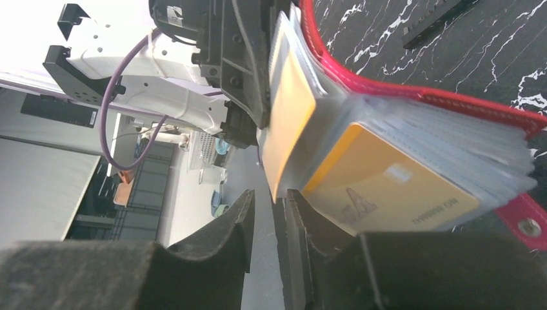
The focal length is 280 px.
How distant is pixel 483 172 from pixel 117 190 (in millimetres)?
2843

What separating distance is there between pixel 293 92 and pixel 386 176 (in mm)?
53

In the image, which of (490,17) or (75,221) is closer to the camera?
(490,17)

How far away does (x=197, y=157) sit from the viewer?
3.931 ft

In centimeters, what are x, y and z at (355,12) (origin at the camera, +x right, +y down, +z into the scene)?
(13.0, -23.2, 44.4)

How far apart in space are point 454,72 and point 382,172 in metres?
0.206

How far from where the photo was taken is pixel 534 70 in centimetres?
19.9

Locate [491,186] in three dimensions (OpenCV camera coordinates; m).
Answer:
(0.087, 0.012, 0.111)

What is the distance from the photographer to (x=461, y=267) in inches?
1.27

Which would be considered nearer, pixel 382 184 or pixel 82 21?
pixel 382 184

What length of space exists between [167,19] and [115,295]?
0.285 meters

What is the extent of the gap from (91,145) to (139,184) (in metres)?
0.831

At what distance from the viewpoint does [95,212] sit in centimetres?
261.7

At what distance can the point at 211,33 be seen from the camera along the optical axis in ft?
0.705

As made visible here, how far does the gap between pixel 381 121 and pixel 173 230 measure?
8.540 feet

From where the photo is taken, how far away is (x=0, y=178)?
2513 mm

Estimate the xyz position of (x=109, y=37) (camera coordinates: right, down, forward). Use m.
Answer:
(-0.208, -0.152, 0.350)

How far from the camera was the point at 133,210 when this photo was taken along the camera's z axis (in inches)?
96.29

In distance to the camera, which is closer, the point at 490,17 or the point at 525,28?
the point at 525,28

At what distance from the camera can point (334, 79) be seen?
108 millimetres

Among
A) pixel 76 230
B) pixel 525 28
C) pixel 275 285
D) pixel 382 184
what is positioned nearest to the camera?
pixel 382 184

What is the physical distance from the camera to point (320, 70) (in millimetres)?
111

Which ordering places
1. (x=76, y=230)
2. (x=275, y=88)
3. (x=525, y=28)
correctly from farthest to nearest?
(x=76, y=230), (x=525, y=28), (x=275, y=88)
